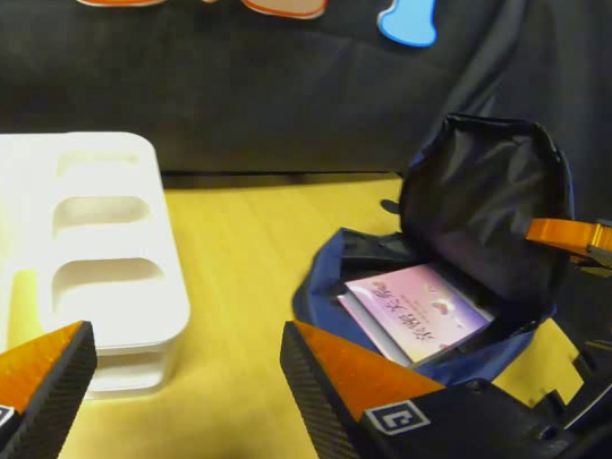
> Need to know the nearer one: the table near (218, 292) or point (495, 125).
point (495, 125)
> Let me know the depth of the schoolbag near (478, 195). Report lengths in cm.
around 39.3 centimeters
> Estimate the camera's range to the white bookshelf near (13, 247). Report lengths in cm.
around 33.7 centimeters
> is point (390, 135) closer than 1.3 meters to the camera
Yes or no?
yes
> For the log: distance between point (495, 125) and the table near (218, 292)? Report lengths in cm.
around 40.1 centimeters
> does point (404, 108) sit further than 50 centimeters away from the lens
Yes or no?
yes
